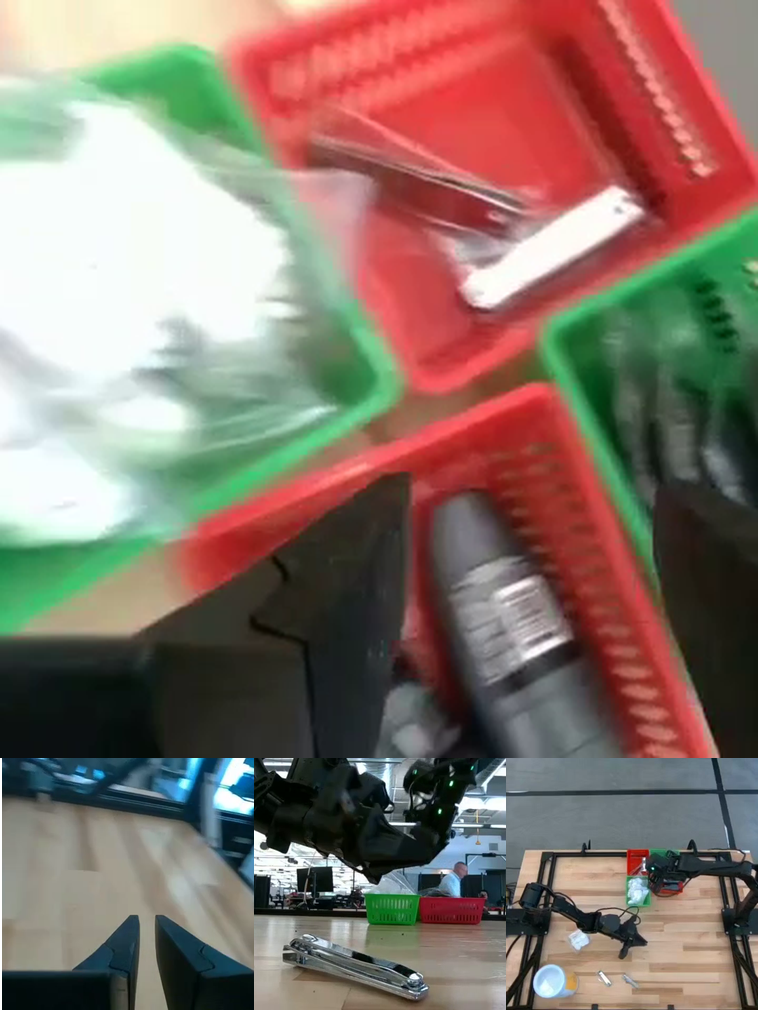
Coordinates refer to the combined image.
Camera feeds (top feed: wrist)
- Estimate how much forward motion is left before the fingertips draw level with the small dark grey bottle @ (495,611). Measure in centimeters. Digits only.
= 8.0
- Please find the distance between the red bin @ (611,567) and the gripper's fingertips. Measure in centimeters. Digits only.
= 10.9
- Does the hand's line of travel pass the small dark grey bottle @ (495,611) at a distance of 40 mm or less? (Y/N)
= N
